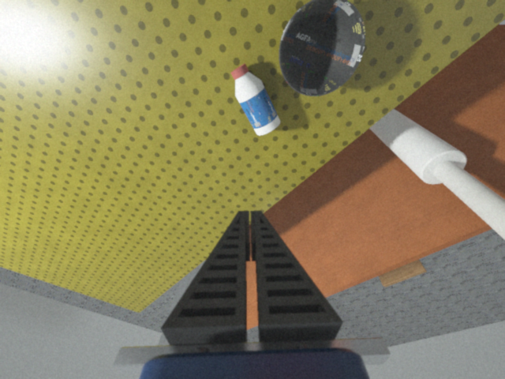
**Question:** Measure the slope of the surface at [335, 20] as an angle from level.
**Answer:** 57 deg

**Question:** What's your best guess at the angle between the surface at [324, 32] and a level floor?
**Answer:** 0 deg

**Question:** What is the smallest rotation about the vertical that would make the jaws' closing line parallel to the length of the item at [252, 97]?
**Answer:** 62 deg

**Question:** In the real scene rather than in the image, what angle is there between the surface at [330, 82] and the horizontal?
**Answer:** 72 deg

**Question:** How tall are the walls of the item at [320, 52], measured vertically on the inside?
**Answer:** 6.2 centimetres

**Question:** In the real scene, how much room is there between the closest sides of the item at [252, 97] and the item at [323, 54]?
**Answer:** 4.3 centimetres

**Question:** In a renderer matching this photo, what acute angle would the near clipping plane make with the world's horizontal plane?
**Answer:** 38 deg

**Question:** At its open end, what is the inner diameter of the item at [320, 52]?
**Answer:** 12.2 centimetres

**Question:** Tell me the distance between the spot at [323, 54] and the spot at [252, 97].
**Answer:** 14.5 centimetres

